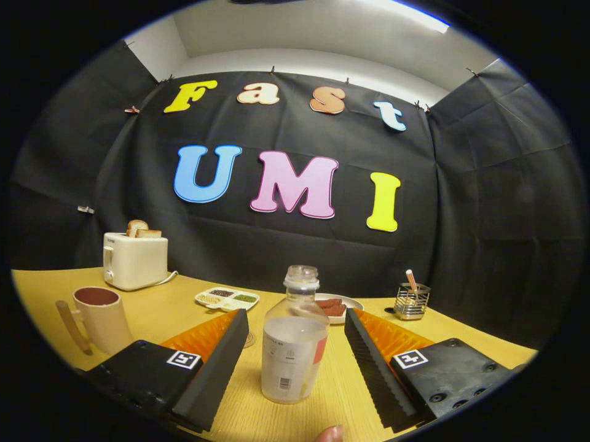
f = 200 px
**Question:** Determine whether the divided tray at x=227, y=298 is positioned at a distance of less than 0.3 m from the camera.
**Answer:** No.

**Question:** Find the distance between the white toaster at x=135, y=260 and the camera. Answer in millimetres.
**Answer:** About 402 mm.

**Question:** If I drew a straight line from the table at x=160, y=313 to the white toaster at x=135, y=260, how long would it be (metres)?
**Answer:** About 0.197 m.

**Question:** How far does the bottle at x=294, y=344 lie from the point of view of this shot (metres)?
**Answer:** About 0.139 m.

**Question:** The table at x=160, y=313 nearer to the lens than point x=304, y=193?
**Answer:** Yes.

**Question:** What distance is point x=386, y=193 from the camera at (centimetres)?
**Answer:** About 83.9 cm.

